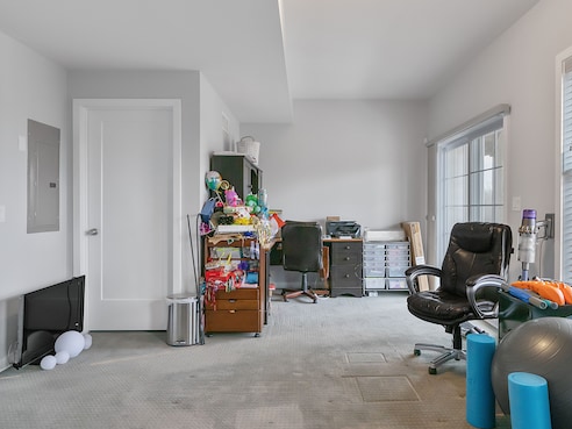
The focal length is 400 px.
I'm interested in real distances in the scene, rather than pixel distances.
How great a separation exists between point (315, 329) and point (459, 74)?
3.20 metres

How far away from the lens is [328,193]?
227 inches

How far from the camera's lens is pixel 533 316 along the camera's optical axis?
6.49 feet

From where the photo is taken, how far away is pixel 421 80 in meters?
4.73

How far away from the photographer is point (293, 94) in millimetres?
5501

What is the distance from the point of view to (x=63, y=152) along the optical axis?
12.0 feet

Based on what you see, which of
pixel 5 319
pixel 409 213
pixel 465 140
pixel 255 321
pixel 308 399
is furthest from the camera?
pixel 409 213

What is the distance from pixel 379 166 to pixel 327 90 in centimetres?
136

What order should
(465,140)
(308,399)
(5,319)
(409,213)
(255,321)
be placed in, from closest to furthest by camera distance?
(308,399) → (5,319) → (255,321) → (465,140) → (409,213)

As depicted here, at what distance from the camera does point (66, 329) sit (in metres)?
3.32

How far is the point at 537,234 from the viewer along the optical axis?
279 centimetres

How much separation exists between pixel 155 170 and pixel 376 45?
7.83ft

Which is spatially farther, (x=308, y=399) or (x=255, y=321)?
(x=255, y=321)

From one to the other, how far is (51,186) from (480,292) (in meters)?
3.53

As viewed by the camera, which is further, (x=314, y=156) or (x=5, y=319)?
(x=314, y=156)

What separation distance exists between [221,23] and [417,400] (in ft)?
8.94

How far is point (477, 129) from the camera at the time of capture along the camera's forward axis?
400 cm

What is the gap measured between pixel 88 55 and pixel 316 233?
2.92m

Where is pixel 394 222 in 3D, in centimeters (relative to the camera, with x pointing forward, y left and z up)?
(570, -160, -12)

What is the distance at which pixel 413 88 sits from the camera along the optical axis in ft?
16.7

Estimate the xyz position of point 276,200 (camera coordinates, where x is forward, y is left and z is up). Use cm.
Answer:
(582, 14, 21)

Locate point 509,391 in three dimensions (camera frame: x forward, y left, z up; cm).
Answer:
(155, -90, -71)
